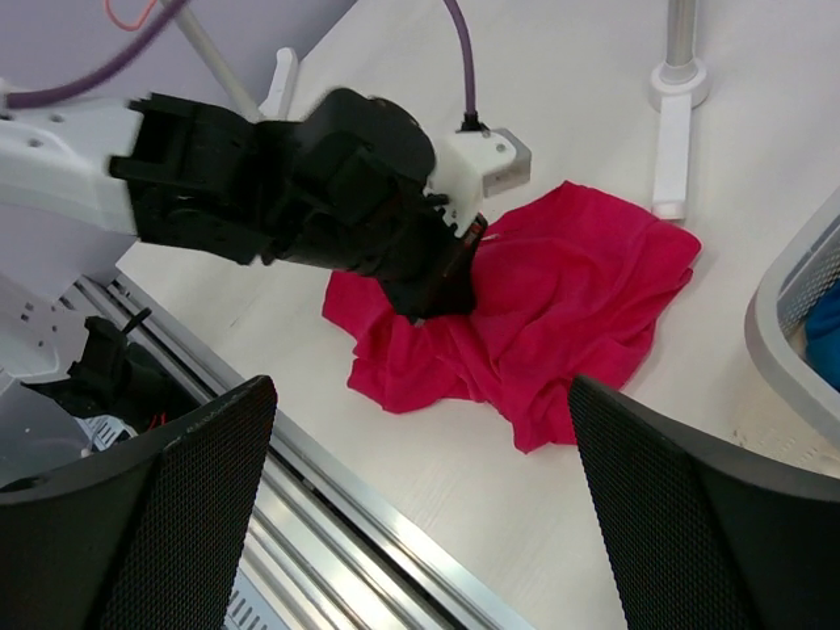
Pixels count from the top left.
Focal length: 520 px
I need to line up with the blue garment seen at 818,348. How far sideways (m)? 0.275 m right
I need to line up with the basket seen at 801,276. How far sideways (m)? 0.199 m right
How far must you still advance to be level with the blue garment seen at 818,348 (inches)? 5.1 in
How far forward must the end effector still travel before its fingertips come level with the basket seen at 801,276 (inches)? 4.2 in
